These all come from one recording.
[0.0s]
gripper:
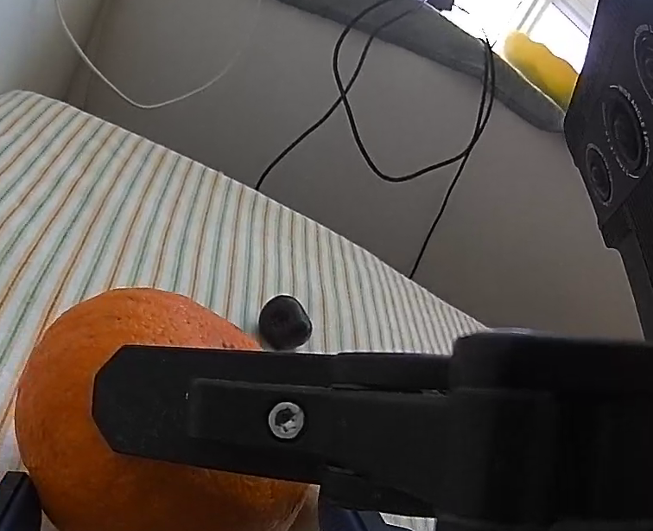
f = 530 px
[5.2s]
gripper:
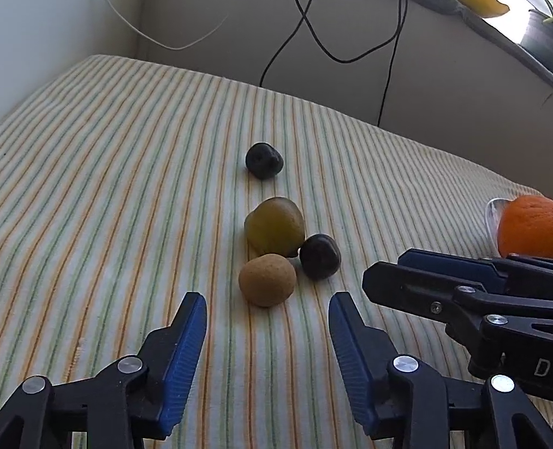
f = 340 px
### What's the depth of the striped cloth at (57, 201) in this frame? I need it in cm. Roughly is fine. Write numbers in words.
sixteen centimetres

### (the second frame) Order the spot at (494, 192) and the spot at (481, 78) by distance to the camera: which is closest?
the spot at (494, 192)

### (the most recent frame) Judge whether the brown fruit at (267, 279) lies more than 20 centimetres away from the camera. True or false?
false

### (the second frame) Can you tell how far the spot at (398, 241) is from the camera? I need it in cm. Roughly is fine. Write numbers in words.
twenty-three centimetres

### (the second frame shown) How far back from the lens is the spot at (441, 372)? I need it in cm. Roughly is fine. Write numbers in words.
fifteen centimetres

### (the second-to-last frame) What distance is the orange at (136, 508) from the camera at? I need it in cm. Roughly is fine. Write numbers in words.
eight centimetres

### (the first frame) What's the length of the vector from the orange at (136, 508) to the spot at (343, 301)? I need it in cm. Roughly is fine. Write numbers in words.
twenty-three centimetres

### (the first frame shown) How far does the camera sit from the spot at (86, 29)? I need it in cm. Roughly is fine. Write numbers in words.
forty-three centimetres

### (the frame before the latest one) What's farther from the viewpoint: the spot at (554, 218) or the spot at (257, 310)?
the spot at (554, 218)

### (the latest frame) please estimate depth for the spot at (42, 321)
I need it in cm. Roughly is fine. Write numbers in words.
eleven centimetres

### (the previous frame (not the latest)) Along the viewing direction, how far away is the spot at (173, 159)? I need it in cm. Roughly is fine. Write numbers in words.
thirty-three centimetres

